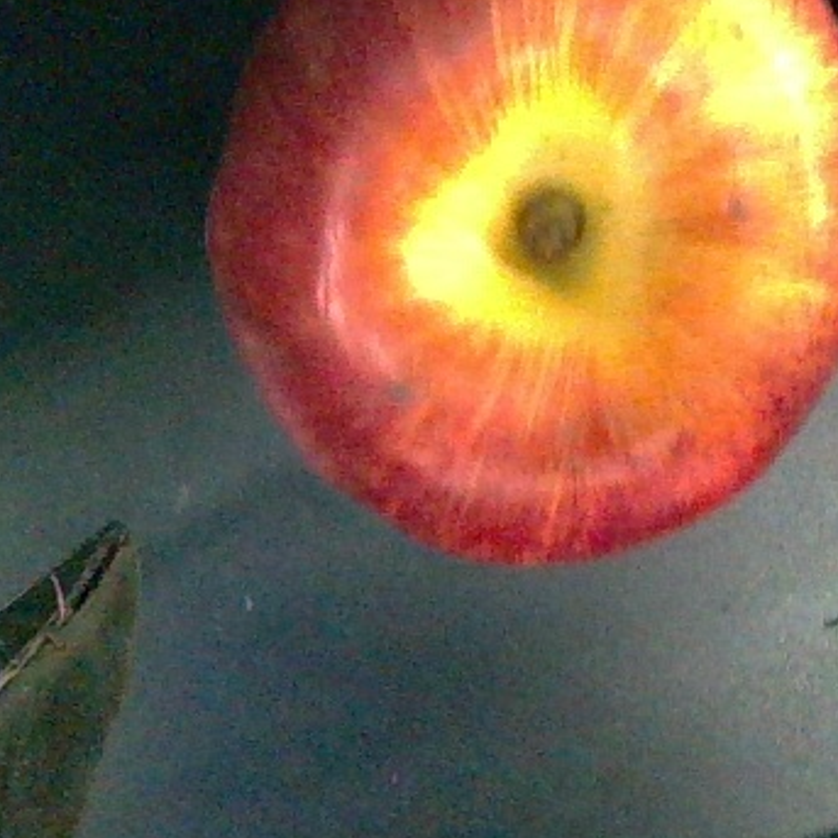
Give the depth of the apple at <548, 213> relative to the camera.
about 9.3 centimetres
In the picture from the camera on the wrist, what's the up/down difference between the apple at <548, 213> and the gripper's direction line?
up by 3.4 centimetres
